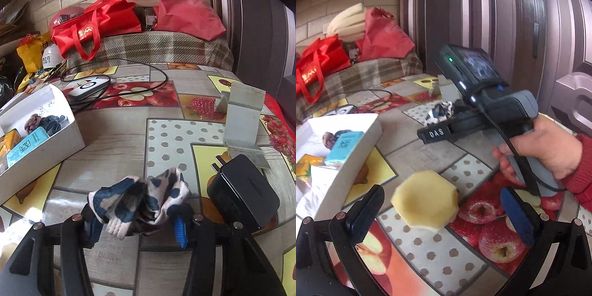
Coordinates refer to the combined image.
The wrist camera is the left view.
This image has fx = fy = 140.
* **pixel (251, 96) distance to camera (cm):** 13
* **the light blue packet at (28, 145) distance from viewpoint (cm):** 13
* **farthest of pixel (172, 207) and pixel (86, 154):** pixel (86, 154)
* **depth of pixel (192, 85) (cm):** 28
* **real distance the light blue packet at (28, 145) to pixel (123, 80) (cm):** 28
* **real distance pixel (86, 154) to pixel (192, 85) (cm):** 26
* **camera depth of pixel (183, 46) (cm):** 42
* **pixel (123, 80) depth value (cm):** 33
